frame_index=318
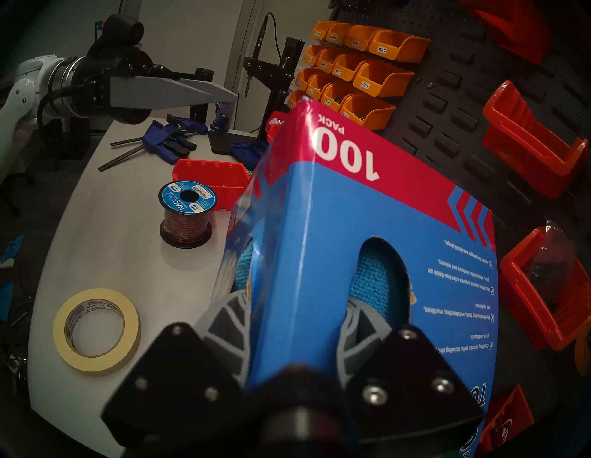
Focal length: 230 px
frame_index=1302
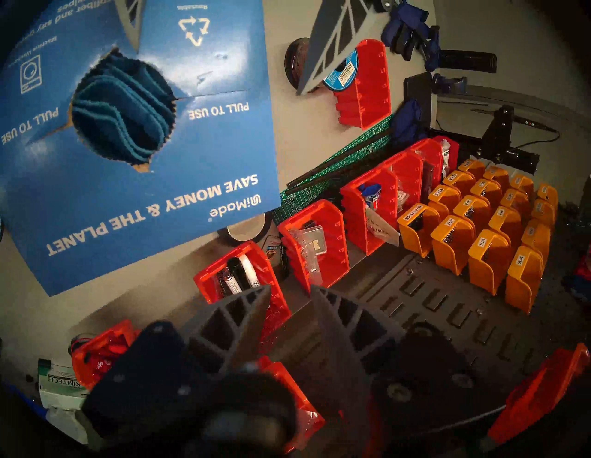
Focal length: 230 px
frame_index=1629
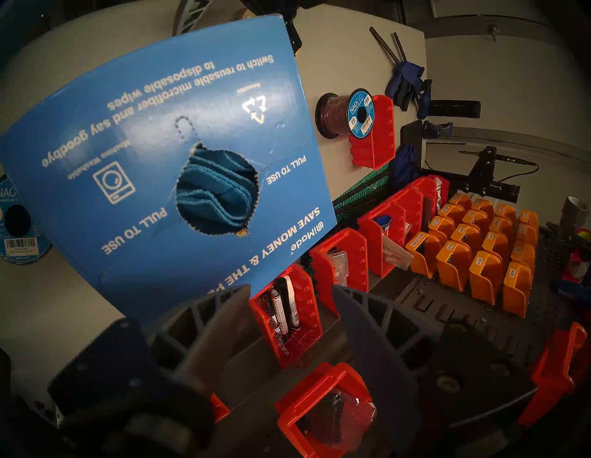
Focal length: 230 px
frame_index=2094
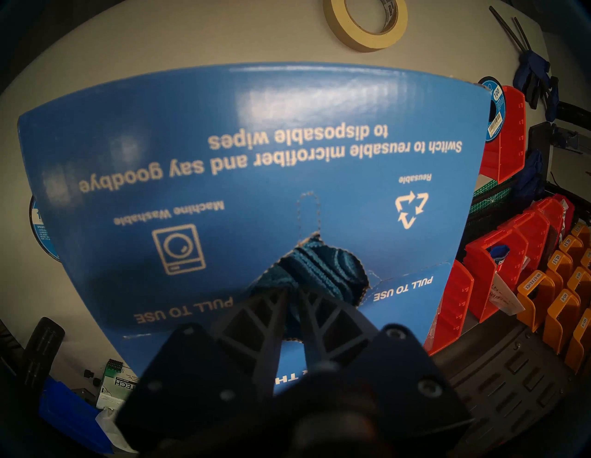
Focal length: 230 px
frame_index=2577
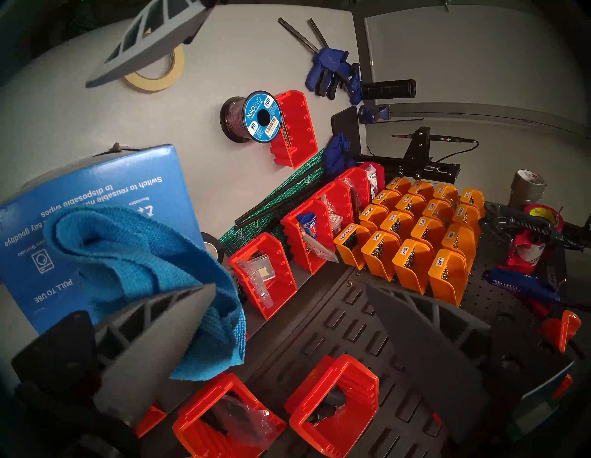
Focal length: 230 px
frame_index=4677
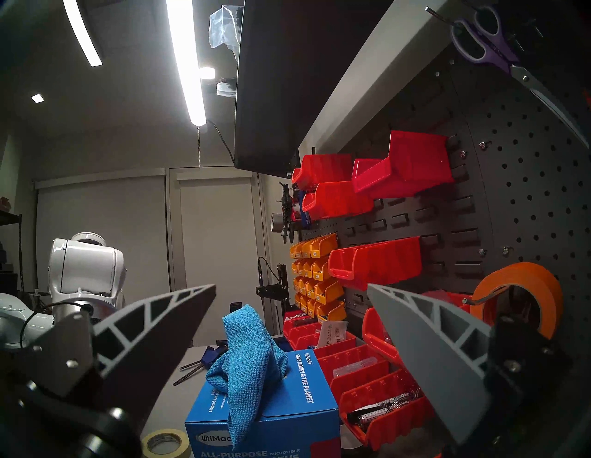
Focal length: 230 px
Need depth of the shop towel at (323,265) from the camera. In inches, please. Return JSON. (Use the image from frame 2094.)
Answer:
{"value_in": 3.9}
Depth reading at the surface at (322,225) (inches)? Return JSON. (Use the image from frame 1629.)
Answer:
{"value_in": 8.1}
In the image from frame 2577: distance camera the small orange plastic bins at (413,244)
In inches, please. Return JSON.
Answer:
{"value_in": 19.4}
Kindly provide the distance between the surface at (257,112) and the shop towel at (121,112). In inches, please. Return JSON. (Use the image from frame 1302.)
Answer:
{"value_in": 3.2}
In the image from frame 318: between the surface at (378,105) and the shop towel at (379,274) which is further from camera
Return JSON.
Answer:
{"value": "surface at (378,105)"}
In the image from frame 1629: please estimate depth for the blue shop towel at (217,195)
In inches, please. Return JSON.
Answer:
{"value_in": 5.5}
